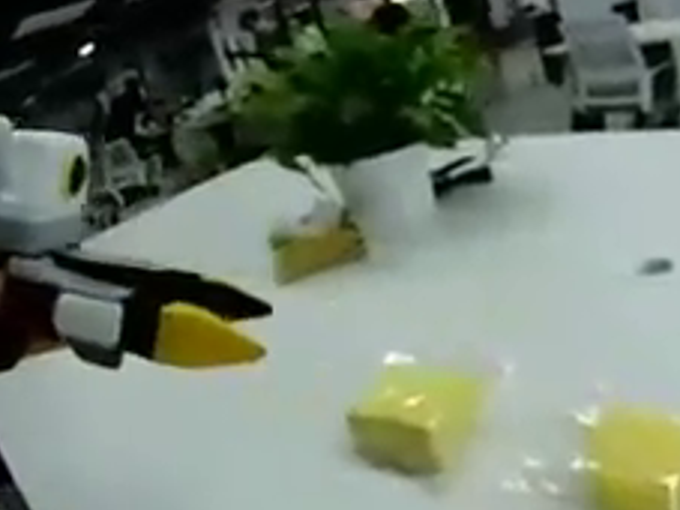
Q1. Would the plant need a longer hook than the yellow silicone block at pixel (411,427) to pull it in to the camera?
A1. yes

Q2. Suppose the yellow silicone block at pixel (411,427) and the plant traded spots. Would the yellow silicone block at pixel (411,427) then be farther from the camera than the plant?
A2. yes

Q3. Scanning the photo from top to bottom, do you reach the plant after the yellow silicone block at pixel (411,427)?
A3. no

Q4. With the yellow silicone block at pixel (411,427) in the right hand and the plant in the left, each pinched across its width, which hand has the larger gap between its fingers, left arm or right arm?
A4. left arm

